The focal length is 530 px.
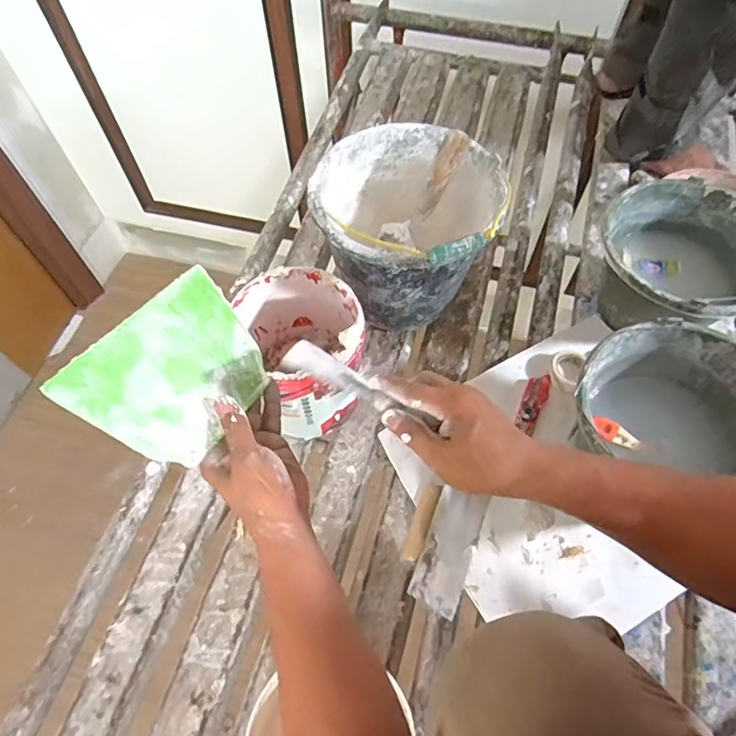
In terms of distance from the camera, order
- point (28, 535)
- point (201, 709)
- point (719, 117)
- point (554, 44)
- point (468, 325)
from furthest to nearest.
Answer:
point (28, 535) > point (554, 44) > point (719, 117) > point (468, 325) > point (201, 709)

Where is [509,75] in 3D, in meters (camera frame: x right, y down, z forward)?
(0.317, -0.658, 1.183)

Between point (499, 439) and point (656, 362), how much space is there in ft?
1.360

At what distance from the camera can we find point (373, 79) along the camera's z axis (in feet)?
3.791

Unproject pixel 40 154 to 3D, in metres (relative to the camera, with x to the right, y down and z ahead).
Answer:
(-1.333, -0.872, 2.142)

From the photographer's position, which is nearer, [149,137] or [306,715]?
[306,715]

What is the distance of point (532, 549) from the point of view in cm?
69.1

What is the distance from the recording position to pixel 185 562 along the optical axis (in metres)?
0.702

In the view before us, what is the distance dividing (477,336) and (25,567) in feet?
7.236

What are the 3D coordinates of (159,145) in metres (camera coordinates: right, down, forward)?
(-0.877, -0.934, 2.212)

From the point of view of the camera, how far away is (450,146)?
2.491 ft

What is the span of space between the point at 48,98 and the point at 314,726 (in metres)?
2.422

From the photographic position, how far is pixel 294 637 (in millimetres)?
403

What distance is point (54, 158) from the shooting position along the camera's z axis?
2.205m

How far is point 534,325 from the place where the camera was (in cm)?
87.1

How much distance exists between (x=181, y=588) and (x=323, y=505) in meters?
0.211

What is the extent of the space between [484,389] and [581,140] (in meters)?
0.589

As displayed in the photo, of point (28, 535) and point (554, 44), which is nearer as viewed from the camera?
point (554, 44)

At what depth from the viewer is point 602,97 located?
3.616 feet

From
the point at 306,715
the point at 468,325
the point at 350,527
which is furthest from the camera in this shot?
the point at 468,325

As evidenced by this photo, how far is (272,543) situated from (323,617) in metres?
0.071

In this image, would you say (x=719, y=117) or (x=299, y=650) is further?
(x=719, y=117)

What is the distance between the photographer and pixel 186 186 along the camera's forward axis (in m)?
2.356
